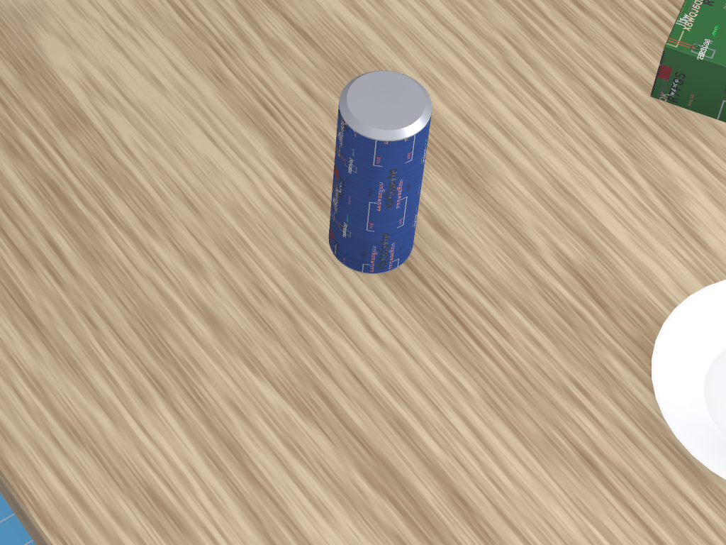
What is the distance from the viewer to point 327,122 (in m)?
1.16

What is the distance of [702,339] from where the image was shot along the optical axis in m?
1.07

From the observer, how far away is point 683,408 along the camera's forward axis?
1032mm

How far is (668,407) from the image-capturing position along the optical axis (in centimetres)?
102.4

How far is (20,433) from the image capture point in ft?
3.31

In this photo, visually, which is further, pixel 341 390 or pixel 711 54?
pixel 711 54

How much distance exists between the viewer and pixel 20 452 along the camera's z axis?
1.00m

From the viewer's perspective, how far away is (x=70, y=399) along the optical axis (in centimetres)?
102.5

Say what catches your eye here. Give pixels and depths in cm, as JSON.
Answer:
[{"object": "can", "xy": [378, 170], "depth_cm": 100.8}]

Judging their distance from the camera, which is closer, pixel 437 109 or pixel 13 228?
pixel 13 228

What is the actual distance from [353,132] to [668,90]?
28.8cm

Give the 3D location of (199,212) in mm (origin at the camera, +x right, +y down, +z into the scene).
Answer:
(-103, -38, 1113)

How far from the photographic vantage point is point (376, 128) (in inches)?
38.80

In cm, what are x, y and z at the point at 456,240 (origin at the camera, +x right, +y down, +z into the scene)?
(5.9, -2.0, 111.2)

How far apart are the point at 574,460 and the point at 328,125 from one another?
11.36 inches

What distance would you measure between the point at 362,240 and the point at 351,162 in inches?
2.59

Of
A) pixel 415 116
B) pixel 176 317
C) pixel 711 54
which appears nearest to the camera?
pixel 415 116

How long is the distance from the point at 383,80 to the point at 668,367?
0.787ft
